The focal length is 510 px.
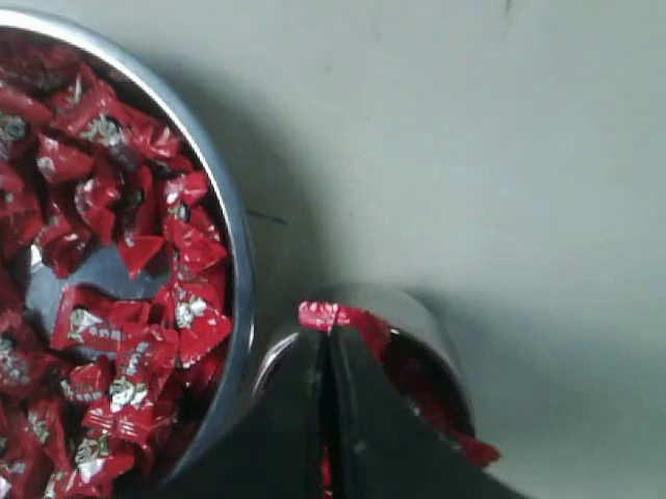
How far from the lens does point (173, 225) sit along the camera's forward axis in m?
0.212

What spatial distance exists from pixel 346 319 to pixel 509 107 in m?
0.145

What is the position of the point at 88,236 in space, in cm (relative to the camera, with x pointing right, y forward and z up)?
(-10.3, 21.9, -0.4)

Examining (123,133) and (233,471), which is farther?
(123,133)

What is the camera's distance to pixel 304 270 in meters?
0.230

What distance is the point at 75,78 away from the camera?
216 mm

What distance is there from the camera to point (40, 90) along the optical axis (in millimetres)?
218

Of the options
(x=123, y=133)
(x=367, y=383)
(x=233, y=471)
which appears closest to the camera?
(x=233, y=471)

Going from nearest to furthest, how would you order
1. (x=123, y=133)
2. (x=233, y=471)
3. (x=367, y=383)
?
(x=233, y=471) < (x=367, y=383) < (x=123, y=133)

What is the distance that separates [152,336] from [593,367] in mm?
187

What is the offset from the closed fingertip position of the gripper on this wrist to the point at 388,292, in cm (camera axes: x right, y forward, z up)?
(2.4, 9.3, 0.5)

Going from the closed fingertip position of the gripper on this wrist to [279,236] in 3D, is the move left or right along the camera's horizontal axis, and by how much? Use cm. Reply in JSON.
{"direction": "left", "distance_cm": 2.3}

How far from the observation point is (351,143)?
0.228 m

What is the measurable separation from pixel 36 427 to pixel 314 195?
0.154 metres

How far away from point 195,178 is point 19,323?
0.345 feet

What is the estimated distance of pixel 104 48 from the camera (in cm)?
19.7

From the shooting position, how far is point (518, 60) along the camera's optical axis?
223 millimetres

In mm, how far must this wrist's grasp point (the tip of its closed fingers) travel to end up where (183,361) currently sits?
110

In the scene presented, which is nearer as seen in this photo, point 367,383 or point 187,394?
point 367,383

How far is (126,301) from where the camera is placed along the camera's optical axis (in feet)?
0.748

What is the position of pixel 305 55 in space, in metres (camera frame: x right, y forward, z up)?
(-0.012, 0.230, 0.077)

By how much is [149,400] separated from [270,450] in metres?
0.158

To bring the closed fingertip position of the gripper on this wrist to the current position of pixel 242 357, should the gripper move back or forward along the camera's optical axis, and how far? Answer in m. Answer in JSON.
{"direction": "forward", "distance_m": 0.073}

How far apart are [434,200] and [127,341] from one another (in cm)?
14.5

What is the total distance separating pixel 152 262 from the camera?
22.7 cm

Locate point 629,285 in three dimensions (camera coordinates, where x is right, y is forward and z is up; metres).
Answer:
(0.126, 0.219, -0.024)
